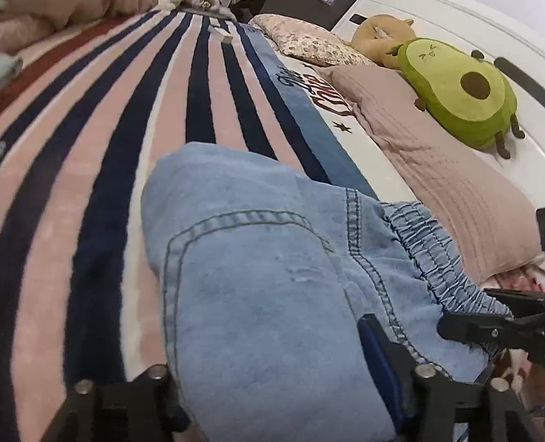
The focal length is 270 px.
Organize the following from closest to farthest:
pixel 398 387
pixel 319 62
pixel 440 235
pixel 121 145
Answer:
pixel 398 387
pixel 440 235
pixel 121 145
pixel 319 62

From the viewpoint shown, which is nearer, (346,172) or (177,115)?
(177,115)

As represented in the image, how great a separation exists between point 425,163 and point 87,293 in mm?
449

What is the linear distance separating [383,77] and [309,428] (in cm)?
73.9

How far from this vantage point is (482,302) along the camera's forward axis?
0.519 ft

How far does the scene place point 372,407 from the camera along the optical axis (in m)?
0.065

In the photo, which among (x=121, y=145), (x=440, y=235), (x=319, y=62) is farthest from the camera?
(x=319, y=62)

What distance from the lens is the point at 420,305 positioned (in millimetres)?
145

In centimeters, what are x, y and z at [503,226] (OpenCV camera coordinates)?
(32.6, -0.3, 27.9)

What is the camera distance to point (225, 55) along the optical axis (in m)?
0.527

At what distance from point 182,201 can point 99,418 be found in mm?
97

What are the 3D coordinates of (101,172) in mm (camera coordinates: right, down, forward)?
(-135, -41, 181)

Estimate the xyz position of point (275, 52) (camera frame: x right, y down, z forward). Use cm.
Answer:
(0.1, -52.4, 71.6)

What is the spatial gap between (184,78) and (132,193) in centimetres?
27.6

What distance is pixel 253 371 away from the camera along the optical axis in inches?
2.83

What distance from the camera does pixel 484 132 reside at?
19.11 inches

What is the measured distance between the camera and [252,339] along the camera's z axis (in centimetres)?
8.0

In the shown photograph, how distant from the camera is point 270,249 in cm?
10.7

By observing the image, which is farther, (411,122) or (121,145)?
(411,122)

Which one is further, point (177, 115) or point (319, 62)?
point (319, 62)

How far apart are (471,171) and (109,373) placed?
19.84 inches

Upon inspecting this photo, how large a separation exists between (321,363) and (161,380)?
2.12 inches

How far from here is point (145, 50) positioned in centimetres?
41.5
